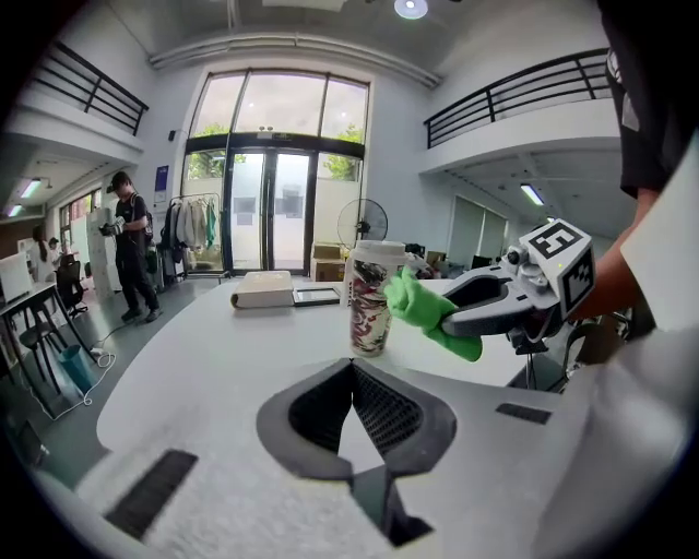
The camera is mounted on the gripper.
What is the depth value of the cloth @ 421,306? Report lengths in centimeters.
15 centimeters.
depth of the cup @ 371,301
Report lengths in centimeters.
23 centimeters.
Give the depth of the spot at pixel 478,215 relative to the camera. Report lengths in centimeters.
378 centimeters.
